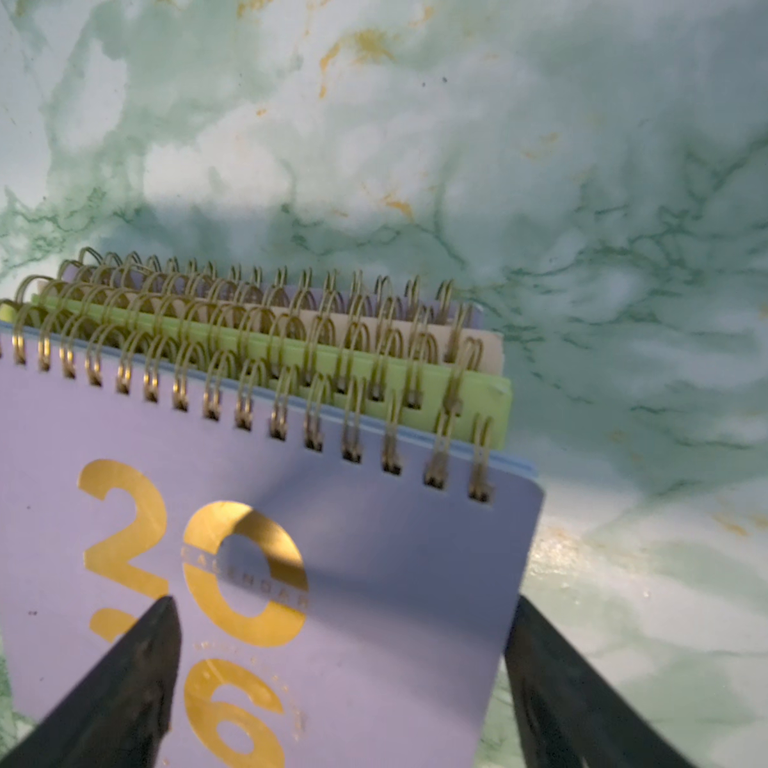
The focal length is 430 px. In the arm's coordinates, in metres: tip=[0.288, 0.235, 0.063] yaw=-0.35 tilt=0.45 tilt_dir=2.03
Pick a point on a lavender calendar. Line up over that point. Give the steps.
Lavender calendar: pixel (388, 545)
Spot straight below the gripper: (333, 617)
Offset right in the image: about 0.013 m
Offset up in the image: about 0.020 m
Image right, in the arm's axes = (cos(yaw), sin(yaw)) = (cos(-0.35), sin(-0.35)) = (0.939, -0.343)
Image up, in the arm's axes = (-sin(yaw), cos(yaw)) = (0.343, 0.939)
Move = offset right * image right + offset up * image up = 0.013 * (0.939, -0.343) + 0.020 * (0.343, 0.939) = (0.019, 0.014) m
New position = tip + move = (0.288, 0.235) + (0.019, 0.014) = (0.307, 0.249) m
Distance to move = sqrt(0.019^2 + 0.014^2) = 0.024 m
Already lined up (within 0.02 m)? 0.024 >= 0.02, so no
